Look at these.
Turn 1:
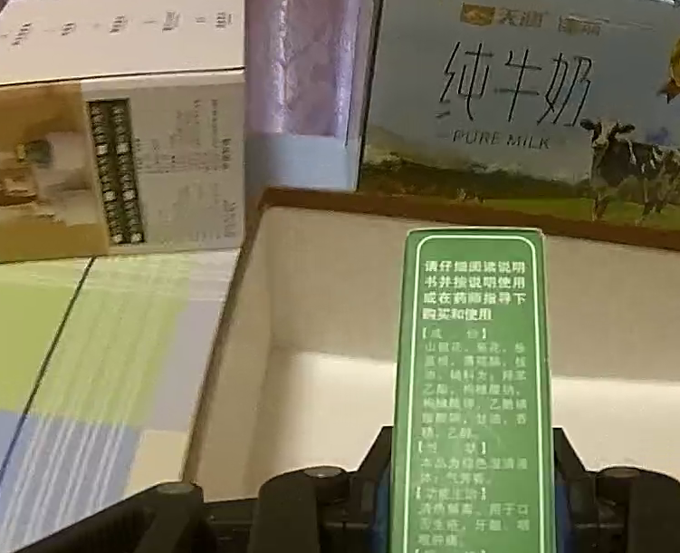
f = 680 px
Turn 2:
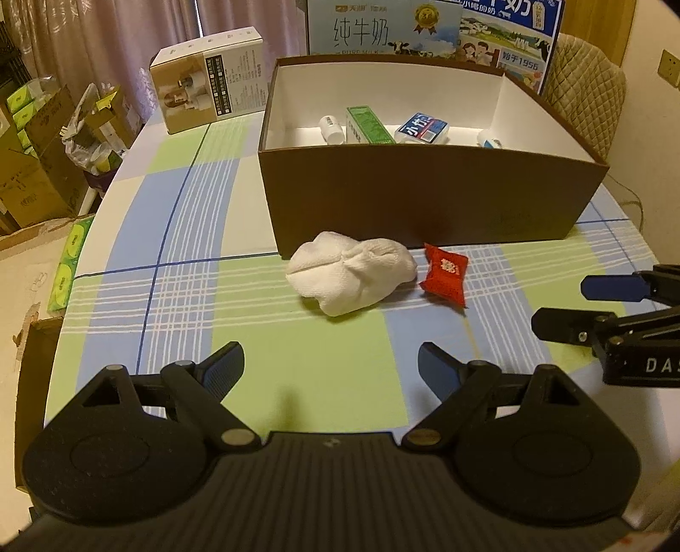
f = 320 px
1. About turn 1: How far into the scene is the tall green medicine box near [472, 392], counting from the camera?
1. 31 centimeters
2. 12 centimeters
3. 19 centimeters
2
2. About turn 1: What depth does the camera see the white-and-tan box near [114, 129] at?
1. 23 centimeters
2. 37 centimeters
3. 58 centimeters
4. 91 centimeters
2
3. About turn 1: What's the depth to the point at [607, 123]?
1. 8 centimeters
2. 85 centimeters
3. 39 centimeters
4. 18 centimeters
3
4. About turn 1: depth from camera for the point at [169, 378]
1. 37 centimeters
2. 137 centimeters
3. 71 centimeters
1
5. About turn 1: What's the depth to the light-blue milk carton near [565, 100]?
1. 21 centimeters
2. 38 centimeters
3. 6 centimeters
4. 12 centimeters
2
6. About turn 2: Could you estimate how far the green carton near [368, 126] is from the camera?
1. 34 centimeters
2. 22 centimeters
1
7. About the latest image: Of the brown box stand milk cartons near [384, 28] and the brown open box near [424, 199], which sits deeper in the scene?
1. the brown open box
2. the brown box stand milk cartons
2
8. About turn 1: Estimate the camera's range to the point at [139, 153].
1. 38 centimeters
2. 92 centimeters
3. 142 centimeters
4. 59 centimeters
1
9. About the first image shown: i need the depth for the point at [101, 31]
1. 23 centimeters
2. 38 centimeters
2
